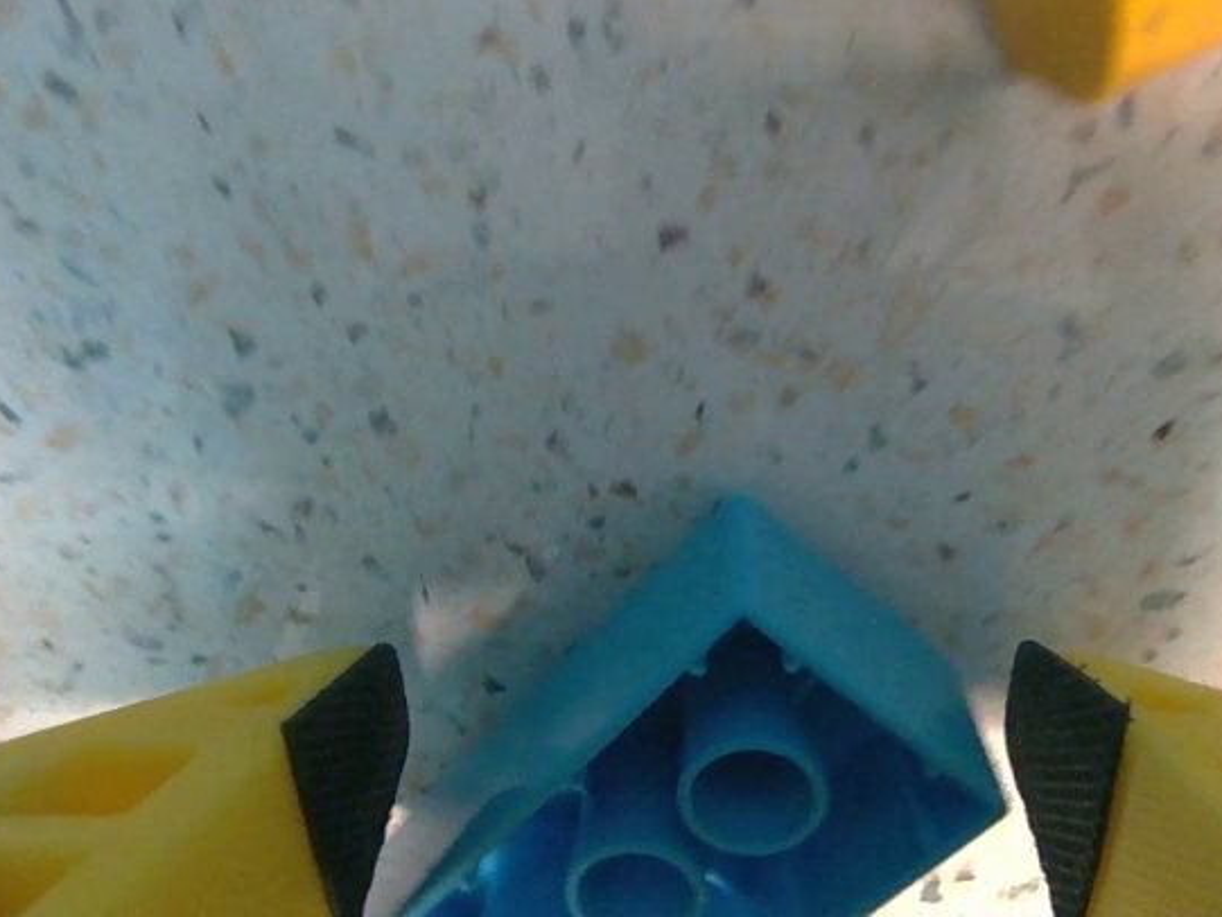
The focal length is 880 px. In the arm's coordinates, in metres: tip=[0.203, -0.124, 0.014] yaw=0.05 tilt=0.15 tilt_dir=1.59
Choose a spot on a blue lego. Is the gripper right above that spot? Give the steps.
Blue lego: pixel (753, 748)
Spot straight below the gripper: (707, 696)
Offset right in the image ≈ 0.003 m
Offset up in the image ≈ 0.009 m, ignoring height (the point only appears below the landing spot because of the viewpoint)
Image right, in the arm's axes = (cos(yaw), sin(yaw)) = (cos(0.05), sin(0.05)) = (0.999, 0.050)
Image up, in the arm's axes = (-sin(yaw), cos(yaw)) = (-0.050, 0.999)
Move = offset right × image right + offset up × image up = 0.003 × (0.999, 0.050) + 0.009 × (-0.050, 0.999) = (0.003, 0.009) m
Goal = tip + move = (0.203, -0.124) + (0.003, 0.009) = (0.206, -0.115) m
Distance to move = √(0.003² + 0.009²) = 0.009 m
Lined up (within 0.02 m)? 0.009 < 0.02, so yes
